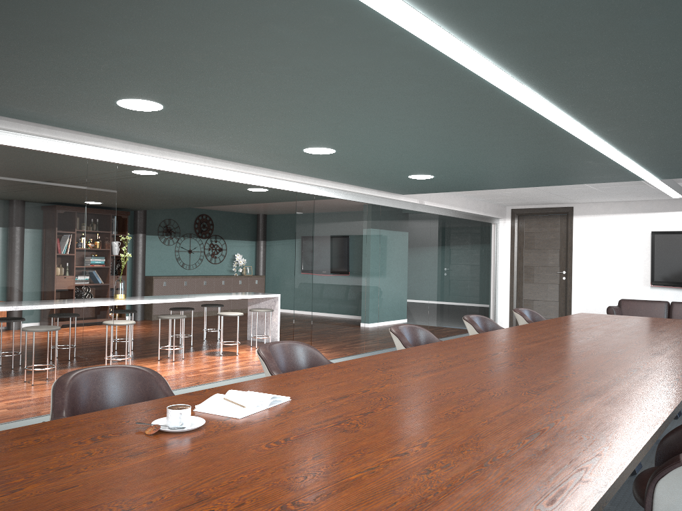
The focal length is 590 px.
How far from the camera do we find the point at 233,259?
43.1 feet

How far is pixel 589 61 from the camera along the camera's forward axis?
2455 mm

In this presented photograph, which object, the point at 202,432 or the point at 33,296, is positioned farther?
the point at 33,296

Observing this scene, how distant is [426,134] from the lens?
12.8 feet

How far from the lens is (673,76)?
263cm

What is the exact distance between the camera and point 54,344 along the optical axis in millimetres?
4052

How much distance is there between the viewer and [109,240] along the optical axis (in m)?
4.38

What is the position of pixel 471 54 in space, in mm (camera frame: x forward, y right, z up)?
(2356, 519, 804)

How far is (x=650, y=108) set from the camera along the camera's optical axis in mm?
3153

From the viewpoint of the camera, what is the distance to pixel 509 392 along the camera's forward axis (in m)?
2.18

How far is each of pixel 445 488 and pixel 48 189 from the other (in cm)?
366

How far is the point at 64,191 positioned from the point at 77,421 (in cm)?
283

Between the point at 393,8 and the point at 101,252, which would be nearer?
the point at 393,8

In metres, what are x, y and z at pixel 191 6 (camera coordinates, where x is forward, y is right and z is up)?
(2.00, -0.51, 0.84)

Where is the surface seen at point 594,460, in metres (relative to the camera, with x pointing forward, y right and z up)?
(1.44, 0.62, -0.50)

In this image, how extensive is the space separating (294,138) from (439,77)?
5.34ft

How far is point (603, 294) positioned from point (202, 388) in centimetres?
679

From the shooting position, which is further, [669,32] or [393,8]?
[669,32]

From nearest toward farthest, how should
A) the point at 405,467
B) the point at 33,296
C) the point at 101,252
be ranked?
the point at 405,467
the point at 33,296
the point at 101,252

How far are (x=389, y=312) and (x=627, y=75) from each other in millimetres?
5099

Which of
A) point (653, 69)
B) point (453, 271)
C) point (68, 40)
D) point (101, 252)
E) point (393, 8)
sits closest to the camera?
point (393, 8)

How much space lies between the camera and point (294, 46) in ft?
7.74

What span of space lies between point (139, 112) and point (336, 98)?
1.22 meters
